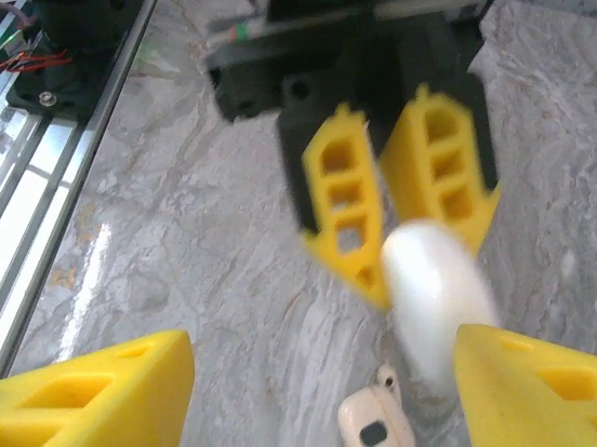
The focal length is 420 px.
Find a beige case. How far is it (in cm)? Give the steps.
Pixel: (372, 419)
Edge pixels: (339, 423), (400, 405)
Apparent span = sqrt((400 - 339)^2 + (423 - 405)^2) = 64 px
Physical span ≈ 4.4 cm
Distance = focal length * physical span / apparent span = 420 * 4.4 / 64 = 28.9 cm
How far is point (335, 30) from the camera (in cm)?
12.4
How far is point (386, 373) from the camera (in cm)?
30.7
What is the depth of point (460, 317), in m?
0.110
